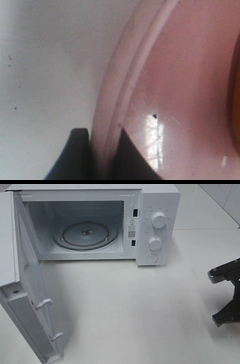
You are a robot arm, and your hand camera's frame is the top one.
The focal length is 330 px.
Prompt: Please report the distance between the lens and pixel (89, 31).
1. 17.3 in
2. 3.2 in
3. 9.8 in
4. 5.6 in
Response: 4. 5.6 in

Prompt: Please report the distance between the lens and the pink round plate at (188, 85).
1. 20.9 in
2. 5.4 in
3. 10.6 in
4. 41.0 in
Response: 2. 5.4 in

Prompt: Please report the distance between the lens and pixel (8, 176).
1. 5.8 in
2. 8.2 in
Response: 1. 5.8 in

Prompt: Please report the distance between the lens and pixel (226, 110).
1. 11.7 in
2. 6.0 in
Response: 2. 6.0 in

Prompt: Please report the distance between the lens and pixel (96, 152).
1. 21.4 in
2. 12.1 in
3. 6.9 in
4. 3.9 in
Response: 4. 3.9 in

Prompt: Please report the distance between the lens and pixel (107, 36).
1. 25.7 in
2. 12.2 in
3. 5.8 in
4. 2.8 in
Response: 3. 5.8 in

